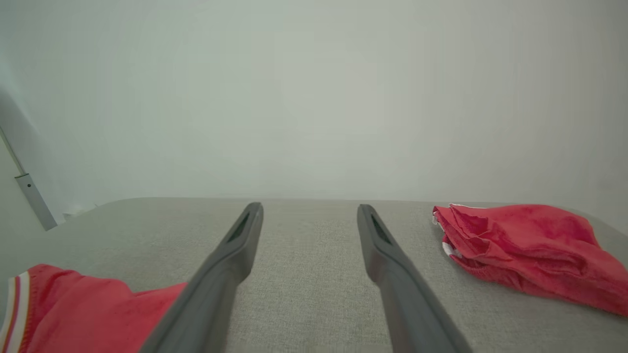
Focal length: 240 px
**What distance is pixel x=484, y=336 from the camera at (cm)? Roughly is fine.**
Depth: 20 cm.

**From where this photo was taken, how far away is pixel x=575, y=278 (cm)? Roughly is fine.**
Pixel x=575, y=278 sits about 20 cm away.

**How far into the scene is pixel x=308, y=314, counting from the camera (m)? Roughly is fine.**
0.24 m, roughly.

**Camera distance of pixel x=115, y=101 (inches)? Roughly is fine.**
31 in.

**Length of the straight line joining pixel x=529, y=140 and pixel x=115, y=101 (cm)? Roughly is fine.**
They're about 124 cm apart.

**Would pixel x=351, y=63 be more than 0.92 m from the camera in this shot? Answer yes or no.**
no

